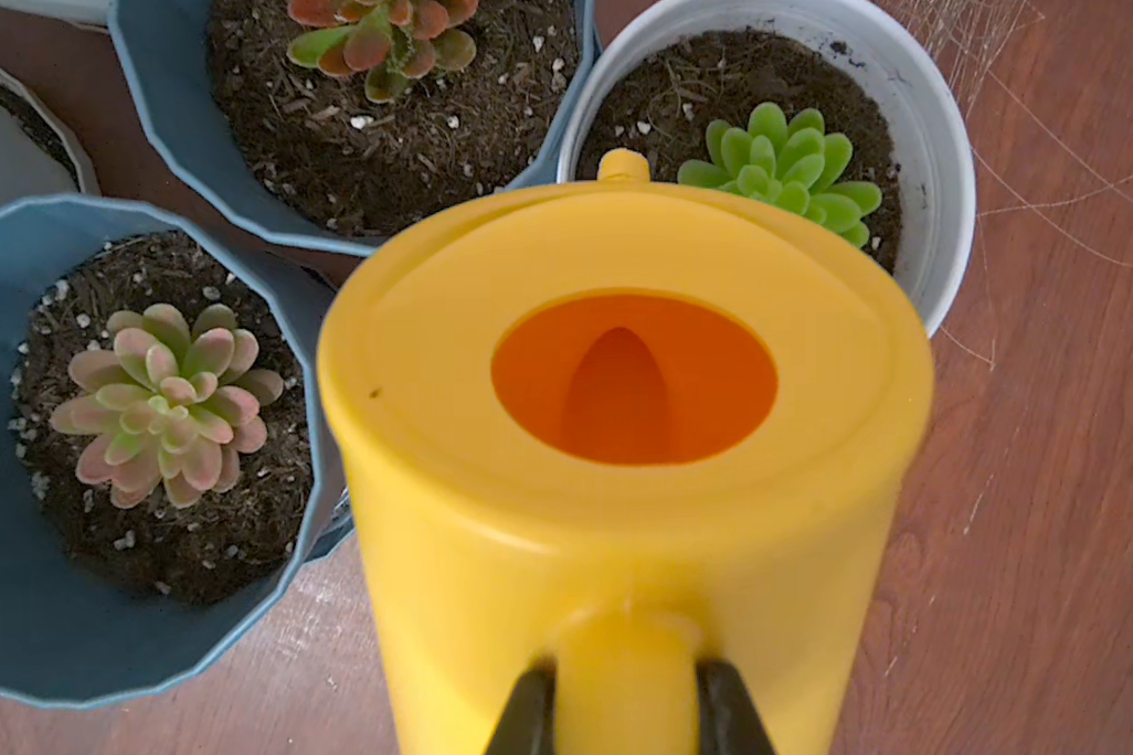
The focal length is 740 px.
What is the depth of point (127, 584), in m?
0.259
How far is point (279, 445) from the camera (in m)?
0.259
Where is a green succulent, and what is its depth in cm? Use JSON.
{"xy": [780, 162], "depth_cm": 23.9}
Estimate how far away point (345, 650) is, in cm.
34.4
